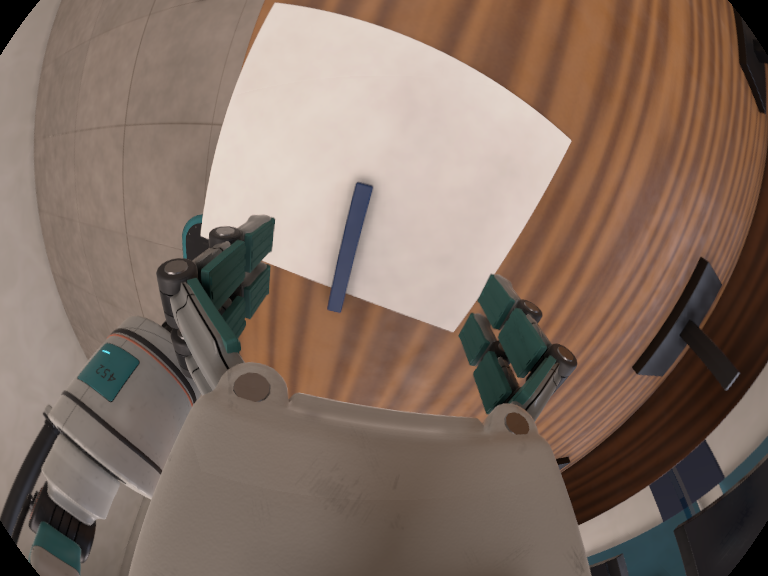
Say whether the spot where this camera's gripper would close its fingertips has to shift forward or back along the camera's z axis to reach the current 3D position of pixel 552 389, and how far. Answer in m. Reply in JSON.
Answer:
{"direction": "back", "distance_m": 0.070}

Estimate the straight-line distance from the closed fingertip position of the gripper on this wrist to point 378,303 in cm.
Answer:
14.9

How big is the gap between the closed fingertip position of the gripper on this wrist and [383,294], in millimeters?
142

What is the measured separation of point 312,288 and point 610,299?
1.355ft

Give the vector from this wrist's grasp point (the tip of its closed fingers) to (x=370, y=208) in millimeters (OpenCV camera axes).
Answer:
(-9, -71, 95)

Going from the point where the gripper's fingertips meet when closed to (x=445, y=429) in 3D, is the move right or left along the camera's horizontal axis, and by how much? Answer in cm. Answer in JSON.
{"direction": "right", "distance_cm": 1.8}

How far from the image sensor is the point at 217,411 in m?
0.038

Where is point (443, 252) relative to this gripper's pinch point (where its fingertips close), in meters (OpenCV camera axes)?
(0.064, -0.033, 0.117)

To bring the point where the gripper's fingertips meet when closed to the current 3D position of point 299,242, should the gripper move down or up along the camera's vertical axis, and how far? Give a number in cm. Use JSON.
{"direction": "up", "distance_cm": 4.3}

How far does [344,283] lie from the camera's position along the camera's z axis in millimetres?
272

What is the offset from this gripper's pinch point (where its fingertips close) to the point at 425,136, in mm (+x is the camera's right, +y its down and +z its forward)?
(40, -129, 60)

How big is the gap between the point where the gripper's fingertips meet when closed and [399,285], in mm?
138

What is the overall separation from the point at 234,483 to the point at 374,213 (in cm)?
23.9

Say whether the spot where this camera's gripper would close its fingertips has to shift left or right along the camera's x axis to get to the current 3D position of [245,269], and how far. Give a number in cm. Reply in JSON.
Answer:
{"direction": "left", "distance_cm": 5.9}

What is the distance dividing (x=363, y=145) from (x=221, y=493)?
0.796ft

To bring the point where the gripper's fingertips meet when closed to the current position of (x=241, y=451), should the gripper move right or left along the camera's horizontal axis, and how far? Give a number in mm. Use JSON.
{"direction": "left", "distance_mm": 19}

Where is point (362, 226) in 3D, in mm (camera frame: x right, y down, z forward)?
(-20, -56, 243)

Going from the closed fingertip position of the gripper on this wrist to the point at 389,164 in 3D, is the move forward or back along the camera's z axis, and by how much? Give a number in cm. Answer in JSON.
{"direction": "forward", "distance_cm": 7.4}

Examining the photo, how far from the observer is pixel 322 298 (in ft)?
0.974

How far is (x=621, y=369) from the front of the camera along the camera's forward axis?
0.391 metres
